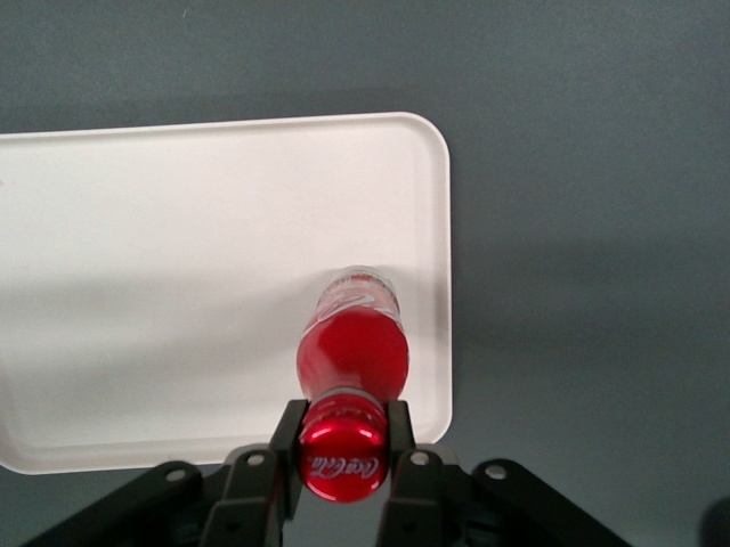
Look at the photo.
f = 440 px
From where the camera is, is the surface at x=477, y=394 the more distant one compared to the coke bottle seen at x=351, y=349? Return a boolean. true
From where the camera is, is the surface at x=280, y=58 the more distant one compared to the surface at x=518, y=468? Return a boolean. true
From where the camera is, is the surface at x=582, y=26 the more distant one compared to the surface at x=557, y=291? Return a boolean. false
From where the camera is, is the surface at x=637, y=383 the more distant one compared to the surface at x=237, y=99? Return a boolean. true
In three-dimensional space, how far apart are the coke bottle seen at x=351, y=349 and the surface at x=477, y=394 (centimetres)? Around 22.1 cm.
